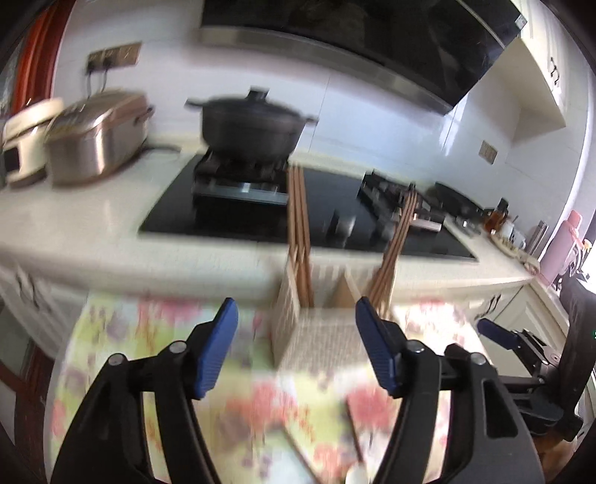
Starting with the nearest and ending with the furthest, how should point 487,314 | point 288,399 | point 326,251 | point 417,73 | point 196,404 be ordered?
point 196,404 < point 288,399 < point 326,251 < point 417,73 < point 487,314

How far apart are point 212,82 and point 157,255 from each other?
631mm

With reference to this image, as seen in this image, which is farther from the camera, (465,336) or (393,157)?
(393,157)

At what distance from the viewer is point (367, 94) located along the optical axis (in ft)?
2.21

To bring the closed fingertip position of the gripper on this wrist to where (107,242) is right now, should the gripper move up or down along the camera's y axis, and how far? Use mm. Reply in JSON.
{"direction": "up", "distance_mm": 38}

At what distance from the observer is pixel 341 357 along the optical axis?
10.49 inches

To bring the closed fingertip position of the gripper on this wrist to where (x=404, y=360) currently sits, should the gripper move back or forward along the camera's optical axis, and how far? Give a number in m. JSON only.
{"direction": "back", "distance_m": 0.055}

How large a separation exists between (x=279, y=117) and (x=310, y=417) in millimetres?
474

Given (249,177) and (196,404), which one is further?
(249,177)

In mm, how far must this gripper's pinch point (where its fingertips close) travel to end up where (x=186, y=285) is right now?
195

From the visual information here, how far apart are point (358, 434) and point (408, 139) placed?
97.5 centimetres

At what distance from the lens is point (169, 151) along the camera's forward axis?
621 mm

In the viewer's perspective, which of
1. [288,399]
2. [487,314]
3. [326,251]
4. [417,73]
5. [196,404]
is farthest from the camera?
[487,314]

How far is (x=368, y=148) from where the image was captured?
808mm

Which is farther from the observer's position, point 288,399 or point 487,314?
point 487,314

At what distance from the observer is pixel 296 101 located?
0.67 meters

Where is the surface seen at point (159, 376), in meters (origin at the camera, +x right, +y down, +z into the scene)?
(-0.049, 0.047, 0.061)

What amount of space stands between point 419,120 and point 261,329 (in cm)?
94.9

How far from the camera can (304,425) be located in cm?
22.2

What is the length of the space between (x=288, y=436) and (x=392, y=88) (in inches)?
36.61

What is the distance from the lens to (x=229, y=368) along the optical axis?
10.53 inches

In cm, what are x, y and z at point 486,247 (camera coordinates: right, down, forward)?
(70.4, 1.0, 63.9)

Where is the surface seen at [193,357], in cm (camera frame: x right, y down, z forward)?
(-4.0, 4.4, 7.5)

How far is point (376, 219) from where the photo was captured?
520 millimetres

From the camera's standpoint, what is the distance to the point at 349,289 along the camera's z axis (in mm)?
257

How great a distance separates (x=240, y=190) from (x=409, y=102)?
0.76 meters

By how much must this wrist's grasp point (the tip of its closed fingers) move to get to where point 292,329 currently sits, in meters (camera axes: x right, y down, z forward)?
(-0.004, 0.046, 0.079)
